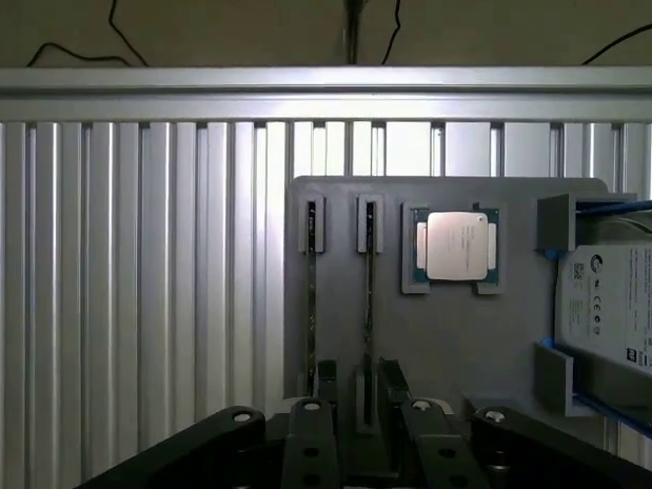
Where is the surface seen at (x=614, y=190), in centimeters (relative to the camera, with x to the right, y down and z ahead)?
(19.2, -3.6, 27.5)

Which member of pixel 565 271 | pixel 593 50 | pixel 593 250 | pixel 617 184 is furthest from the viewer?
pixel 593 50

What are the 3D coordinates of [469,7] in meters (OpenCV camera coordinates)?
(0.385, -0.635, 1.113)

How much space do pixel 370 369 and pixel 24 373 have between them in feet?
0.790

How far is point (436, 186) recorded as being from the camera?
271 mm

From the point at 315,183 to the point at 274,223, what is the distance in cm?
3.9

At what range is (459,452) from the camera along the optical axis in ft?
0.269

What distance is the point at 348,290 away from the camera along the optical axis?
0.272 m

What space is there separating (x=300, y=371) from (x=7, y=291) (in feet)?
0.699

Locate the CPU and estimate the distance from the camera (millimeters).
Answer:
(455,246), 256 millimeters

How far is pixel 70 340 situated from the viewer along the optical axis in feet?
0.933

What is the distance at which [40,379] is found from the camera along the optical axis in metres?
0.285

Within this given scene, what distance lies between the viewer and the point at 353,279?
0.892 feet

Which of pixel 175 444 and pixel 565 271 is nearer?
pixel 175 444

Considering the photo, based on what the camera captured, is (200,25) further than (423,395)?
Yes

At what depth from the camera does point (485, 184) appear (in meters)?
0.270

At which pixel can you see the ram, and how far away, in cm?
(367, 298), 26.8 cm

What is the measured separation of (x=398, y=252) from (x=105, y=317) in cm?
20.5

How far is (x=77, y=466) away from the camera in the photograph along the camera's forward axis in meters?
0.283
